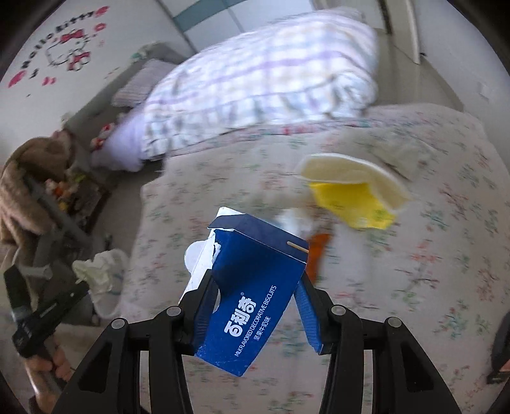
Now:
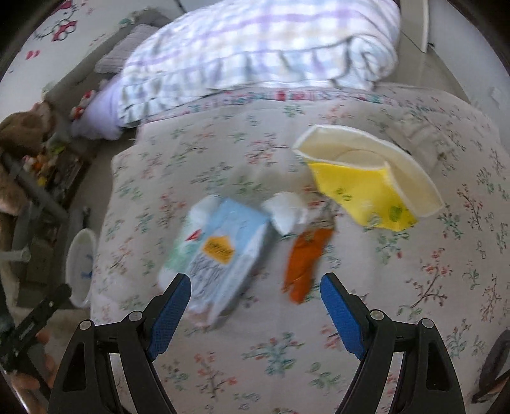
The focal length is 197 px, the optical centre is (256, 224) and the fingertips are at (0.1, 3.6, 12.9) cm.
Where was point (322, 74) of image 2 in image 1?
[317, 109]
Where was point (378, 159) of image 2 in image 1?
[362, 175]
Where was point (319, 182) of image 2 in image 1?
[318, 198]
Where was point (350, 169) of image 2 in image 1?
[341, 185]
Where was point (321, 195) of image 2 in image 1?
[320, 208]
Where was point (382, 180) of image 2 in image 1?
[367, 191]
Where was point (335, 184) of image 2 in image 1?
[330, 198]
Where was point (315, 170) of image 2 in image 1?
[314, 189]
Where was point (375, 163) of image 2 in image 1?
[360, 178]
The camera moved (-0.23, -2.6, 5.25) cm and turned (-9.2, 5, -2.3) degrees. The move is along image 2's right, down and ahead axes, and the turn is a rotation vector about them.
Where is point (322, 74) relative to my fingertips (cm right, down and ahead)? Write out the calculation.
In image 1: (317, 109)
Lens distortion: too large to triangulate
Estimated depth: about 19.6 cm
Right of the camera: about 8.8 cm
Down from the camera: about -20.2 cm
Offset = (right, down, depth) - fingertips = (8.8, -20.2, 19.6) - (0.1, 3.6, 12.9) = (8.7, -23.8, 6.7) cm
Would closing now pinch that exact spot? no
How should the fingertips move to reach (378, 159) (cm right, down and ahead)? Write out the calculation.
In image 1: (362, 175)
Lens distortion: too large to triangulate
Estimated depth: about 14.1 cm
Right of the camera: about 10.7 cm
Down from the camera: about -5.7 cm
Offset = (right, down, depth) - fingertips = (10.7, -5.7, 14.1) - (0.1, 3.6, 12.9) = (10.6, -9.3, 1.2) cm
Would closing now pinch that exact spot? no
